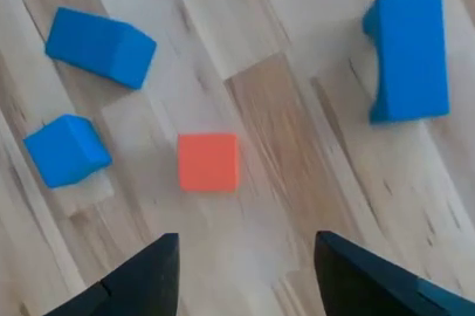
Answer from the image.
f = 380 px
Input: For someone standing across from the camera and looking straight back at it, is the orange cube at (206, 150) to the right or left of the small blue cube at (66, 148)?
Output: left
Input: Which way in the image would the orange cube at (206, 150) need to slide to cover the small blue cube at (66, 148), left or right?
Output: left
